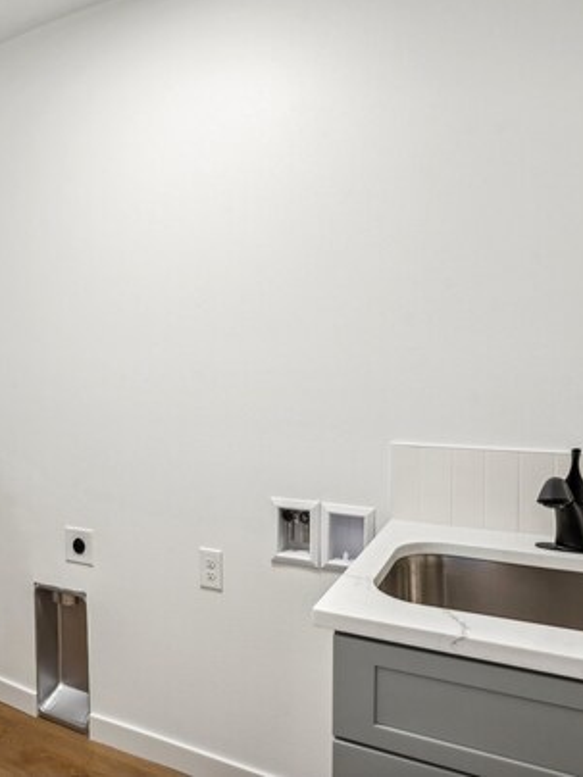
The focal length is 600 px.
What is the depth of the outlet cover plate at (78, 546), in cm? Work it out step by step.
Opposite edges: (78, 527), (79, 564)
Real span ≈ 12.5 cm
Apparent span = √((79 − 78)² + (564 − 527)²) = 37 px
Depth = focal length × real span / apparent span = 600 × 12.5 / 37 = 202.7 cm
